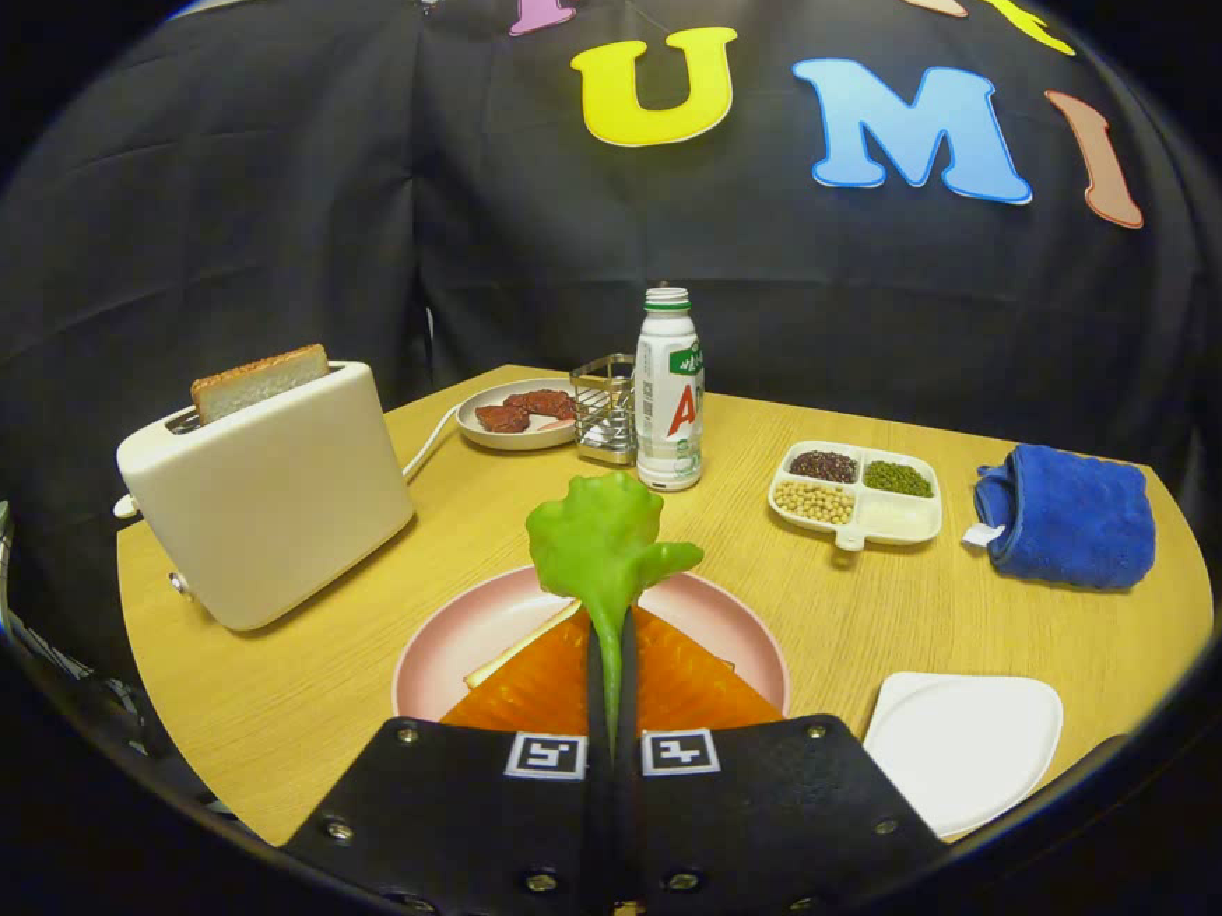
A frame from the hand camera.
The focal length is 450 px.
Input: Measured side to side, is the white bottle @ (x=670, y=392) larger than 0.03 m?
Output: Yes.
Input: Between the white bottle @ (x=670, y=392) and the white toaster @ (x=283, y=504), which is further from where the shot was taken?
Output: The white bottle.
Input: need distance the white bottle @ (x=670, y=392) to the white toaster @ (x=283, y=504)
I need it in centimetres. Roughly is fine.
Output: Approximately 32 cm.
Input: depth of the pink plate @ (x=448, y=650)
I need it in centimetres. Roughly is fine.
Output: Approximately 22 cm.
